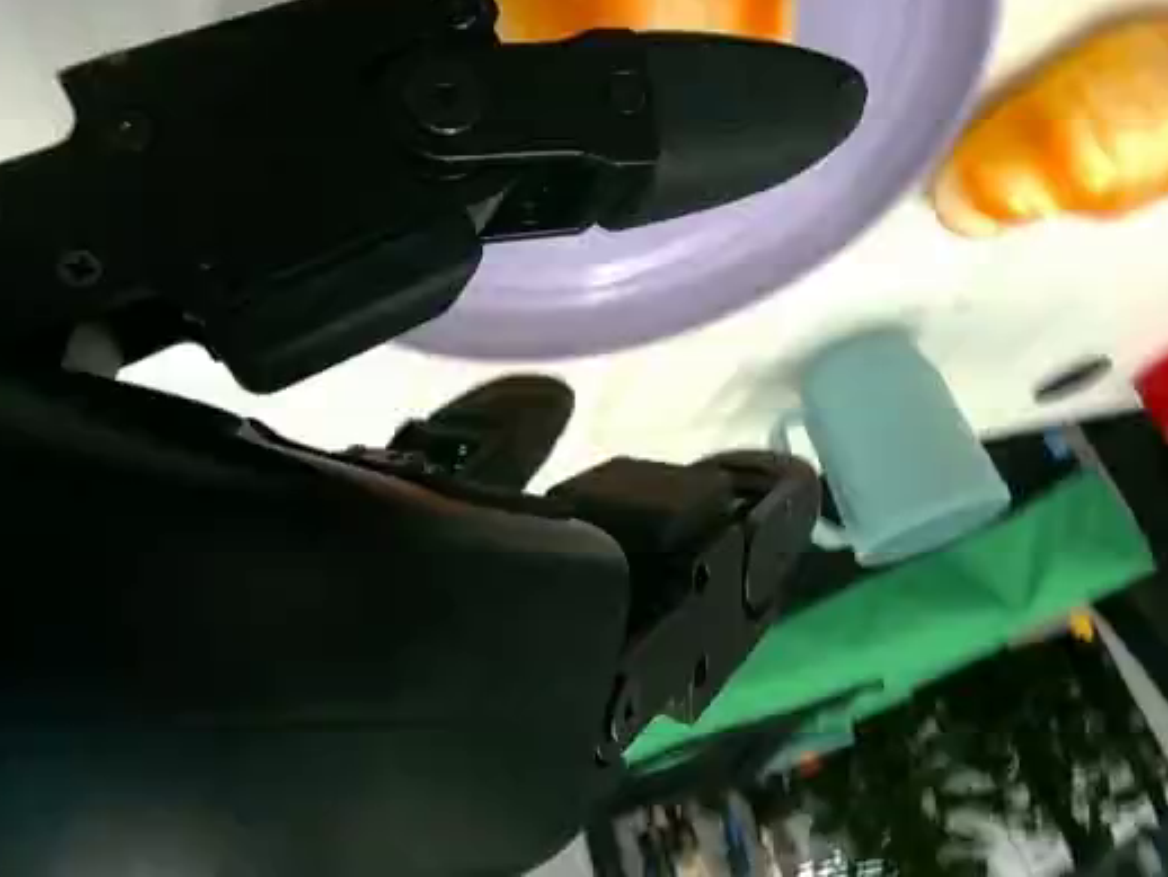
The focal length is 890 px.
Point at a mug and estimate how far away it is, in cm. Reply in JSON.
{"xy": [909, 472], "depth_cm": 41.1}
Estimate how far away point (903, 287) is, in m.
0.413
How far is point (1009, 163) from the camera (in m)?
0.300
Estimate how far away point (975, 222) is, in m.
0.325
